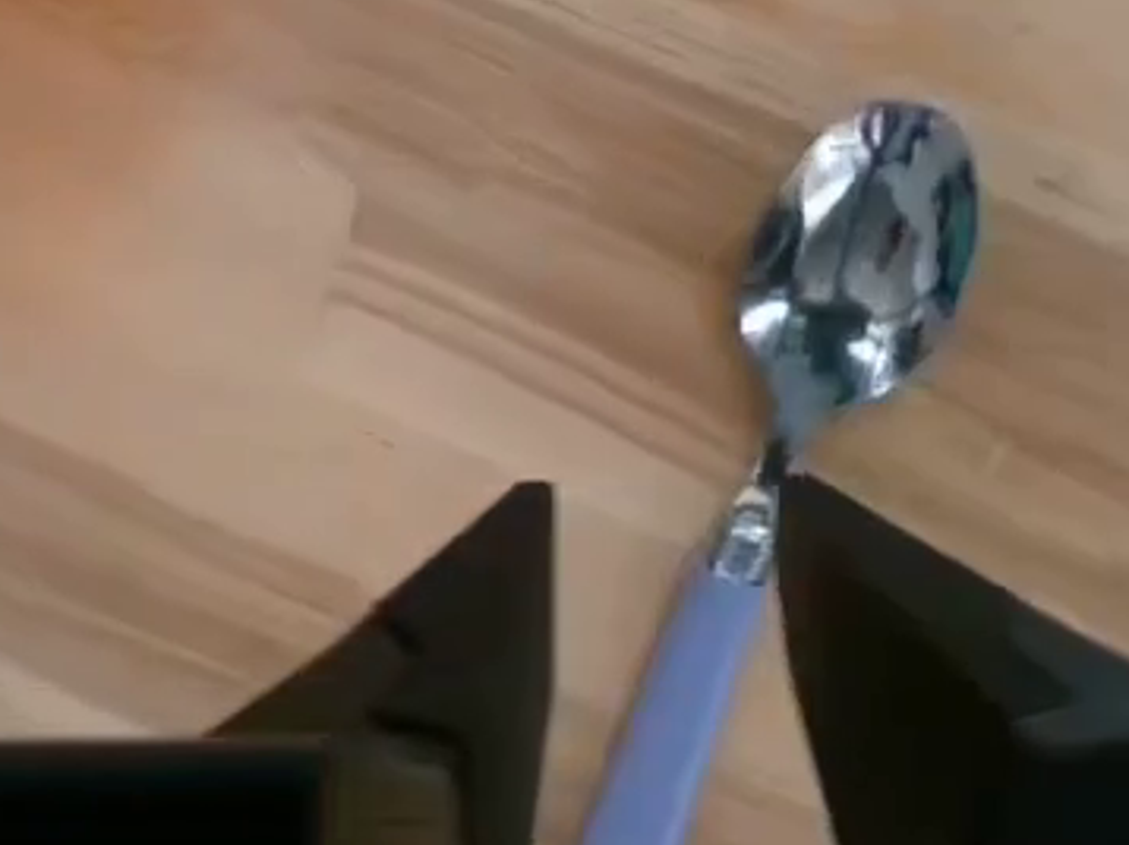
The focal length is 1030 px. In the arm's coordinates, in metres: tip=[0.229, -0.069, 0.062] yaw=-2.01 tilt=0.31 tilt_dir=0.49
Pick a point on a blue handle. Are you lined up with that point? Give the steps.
Blue handle: at (673, 726)
Where the gripper would land: (736, 385)
Error right in the picture ≈ -0.009 m
Error up in the picture ≈ -0.062 m
Picture right, in the arm's axes = (cos(yaw), sin(yaw)) = (cos(-2.01), sin(-2.01)) = (-0.425, -0.905)
Picture up, in the arm's axes = (-sin(yaw), cos(yaw)) = (0.905, -0.425)
Move = error right · picture right + error up · picture up = -0.009 · (-0.425, -0.905) + (-0.062) · (0.905, -0.425) = (-0.052, 0.034) m
Target = tip + move = (0.229, -0.069) + (-0.052, 0.034) = (0.177, -0.035) m
Distance to move = √((-0.052)² + 0.034²) = 0.062 m
Lined up (within 0.02 m)? 0.062 ≥ 0.02, so no
